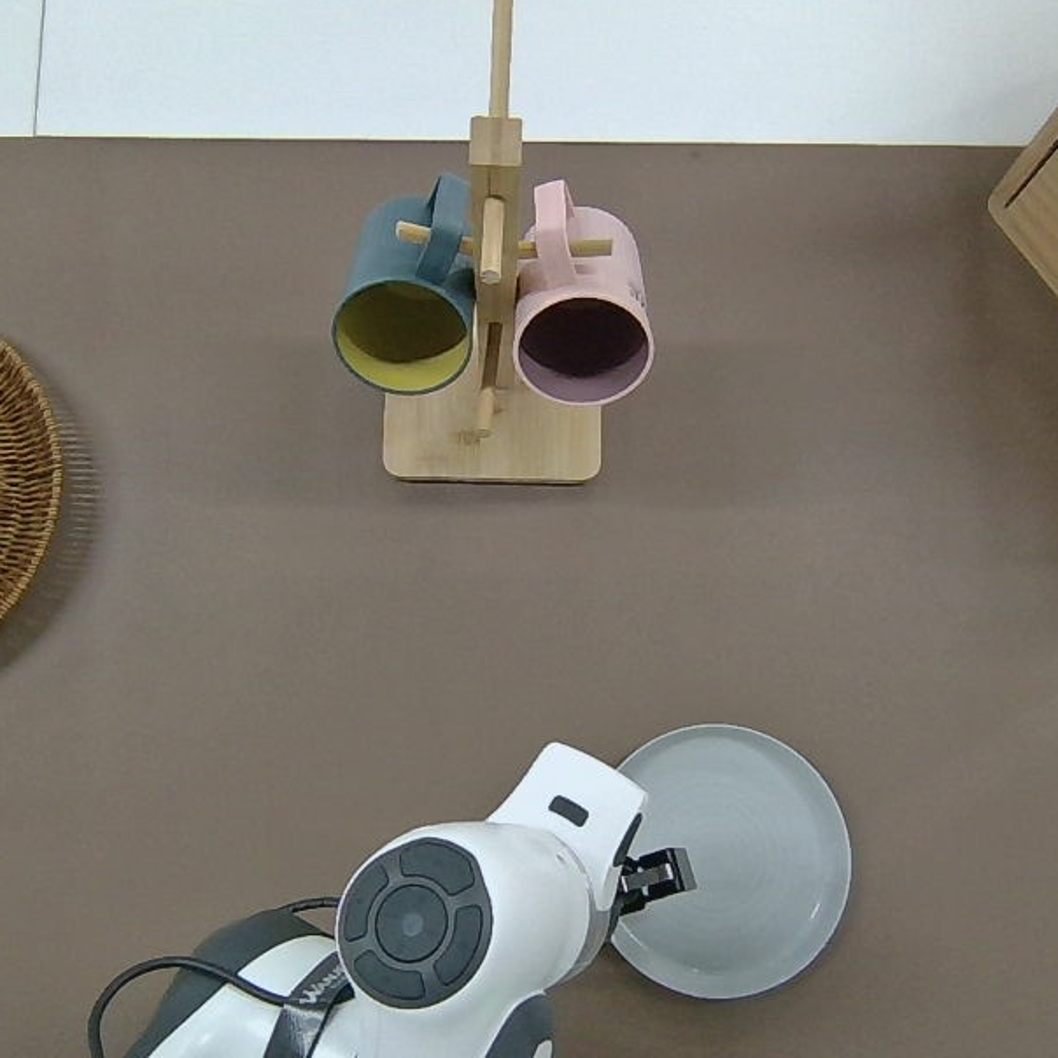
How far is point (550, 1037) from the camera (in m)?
0.568
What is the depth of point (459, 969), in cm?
50.0
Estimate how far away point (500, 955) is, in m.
0.511
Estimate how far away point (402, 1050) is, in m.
0.512
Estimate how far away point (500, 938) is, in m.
0.513
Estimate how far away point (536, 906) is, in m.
0.541
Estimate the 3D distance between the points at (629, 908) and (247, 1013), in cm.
27.8
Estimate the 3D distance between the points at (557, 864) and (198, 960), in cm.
17.8
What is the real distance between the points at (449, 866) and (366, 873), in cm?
3.8
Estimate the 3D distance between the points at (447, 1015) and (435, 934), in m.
0.033
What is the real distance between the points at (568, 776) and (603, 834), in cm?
3.7
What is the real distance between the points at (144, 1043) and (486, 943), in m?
0.168
